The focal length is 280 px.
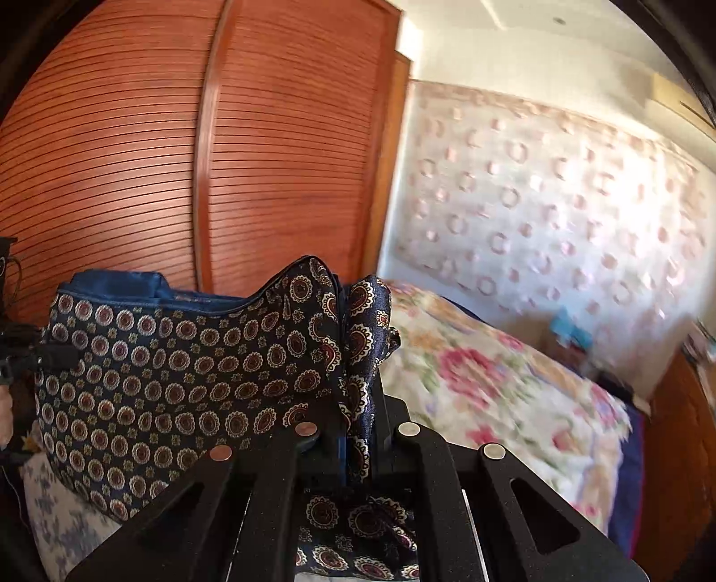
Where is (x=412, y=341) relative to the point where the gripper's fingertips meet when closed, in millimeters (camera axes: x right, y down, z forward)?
(192, 88, 842)

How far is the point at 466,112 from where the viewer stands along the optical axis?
139.8 centimetres

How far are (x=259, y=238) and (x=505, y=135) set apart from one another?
5.021ft

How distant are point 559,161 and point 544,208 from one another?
1.040 feet

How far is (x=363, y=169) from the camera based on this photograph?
118.4 cm

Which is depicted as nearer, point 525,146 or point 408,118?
point 525,146

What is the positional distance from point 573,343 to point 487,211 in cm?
96.6

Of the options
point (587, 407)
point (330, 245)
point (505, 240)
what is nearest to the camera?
point (587, 407)

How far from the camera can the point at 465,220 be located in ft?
5.452

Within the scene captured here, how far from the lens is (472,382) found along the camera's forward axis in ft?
2.666

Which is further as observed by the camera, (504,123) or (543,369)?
(504,123)

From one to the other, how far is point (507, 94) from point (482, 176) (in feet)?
2.023

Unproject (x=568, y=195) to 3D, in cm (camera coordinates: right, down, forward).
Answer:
(120.5, -63.3, 116.7)

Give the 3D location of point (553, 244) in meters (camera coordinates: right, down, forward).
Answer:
(1.146, -0.363, 1.321)

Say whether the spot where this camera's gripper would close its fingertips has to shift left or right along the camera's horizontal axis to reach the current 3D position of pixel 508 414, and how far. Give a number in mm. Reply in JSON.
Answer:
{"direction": "right", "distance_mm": 442}

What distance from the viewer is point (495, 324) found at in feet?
5.563

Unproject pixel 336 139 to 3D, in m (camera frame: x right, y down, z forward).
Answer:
(-0.087, -0.665, 0.975)

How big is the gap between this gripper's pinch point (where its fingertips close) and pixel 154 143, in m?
0.834

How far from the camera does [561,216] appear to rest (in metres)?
1.236

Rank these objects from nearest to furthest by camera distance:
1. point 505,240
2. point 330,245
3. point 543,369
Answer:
point 543,369, point 330,245, point 505,240

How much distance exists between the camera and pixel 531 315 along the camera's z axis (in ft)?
4.975

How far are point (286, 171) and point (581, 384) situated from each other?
1423 mm

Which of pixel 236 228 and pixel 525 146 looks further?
pixel 525 146

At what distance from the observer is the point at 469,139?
1.460m

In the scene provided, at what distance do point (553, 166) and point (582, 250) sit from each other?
20.22 inches

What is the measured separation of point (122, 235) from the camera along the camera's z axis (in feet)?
1.823

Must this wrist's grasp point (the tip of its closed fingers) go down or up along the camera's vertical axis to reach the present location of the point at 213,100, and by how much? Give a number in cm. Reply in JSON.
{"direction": "up", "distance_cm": 62.5}
